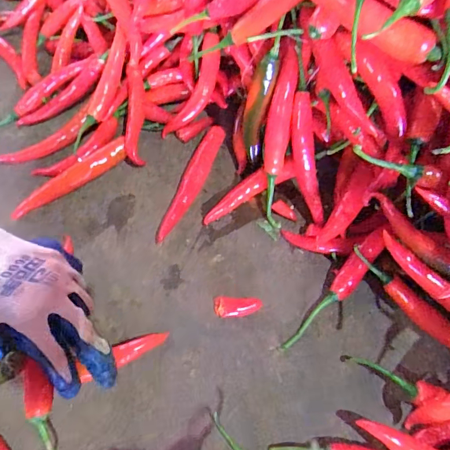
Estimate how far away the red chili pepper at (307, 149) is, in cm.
38.5
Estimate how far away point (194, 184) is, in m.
0.410
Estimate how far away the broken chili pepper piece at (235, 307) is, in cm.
36.4
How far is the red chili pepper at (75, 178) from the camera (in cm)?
43.2
